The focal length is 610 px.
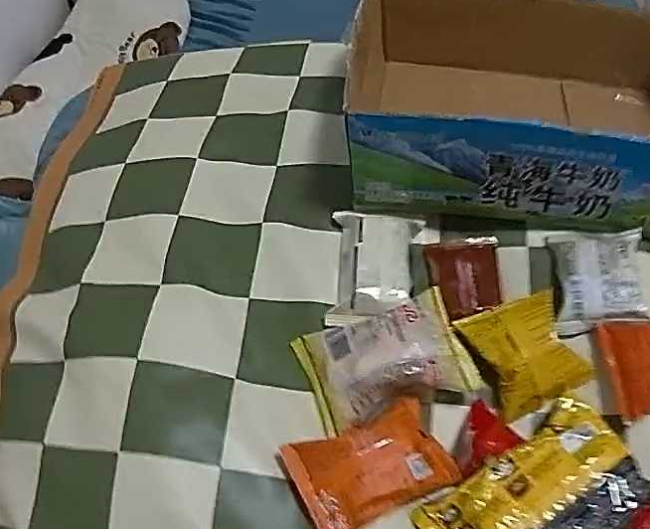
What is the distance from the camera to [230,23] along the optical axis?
489 millimetres

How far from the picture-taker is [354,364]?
15.0 cm

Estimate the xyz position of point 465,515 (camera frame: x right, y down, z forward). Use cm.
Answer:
(3.4, 5.9, 13.4)

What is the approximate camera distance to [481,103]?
212mm

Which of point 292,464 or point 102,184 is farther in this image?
point 102,184

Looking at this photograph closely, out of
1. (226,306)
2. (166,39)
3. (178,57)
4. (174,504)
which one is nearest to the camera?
(174,504)

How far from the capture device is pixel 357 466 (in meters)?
0.140

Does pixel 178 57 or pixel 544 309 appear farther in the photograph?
pixel 178 57

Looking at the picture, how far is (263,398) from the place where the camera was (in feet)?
0.510

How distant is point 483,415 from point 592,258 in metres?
0.054

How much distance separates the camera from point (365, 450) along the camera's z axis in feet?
0.465

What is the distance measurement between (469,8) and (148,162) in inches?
4.91

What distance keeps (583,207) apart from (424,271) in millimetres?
50

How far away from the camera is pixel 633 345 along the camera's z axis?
5.69 inches

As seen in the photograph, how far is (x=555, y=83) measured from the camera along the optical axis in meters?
0.216

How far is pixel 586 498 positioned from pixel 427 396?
1.91 inches

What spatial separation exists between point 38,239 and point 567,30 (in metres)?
0.201

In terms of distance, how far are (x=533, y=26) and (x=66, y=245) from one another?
0.178 m

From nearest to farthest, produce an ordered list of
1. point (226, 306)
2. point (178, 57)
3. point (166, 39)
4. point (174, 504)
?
point (174, 504) → point (226, 306) → point (178, 57) → point (166, 39)

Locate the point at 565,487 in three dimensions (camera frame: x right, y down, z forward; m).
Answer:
(0.058, 0.051, 0.131)

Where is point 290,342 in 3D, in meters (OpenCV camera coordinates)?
(-0.009, 0.021, 0.166)

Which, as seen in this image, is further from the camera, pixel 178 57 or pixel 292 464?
pixel 178 57

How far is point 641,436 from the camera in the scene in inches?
5.50
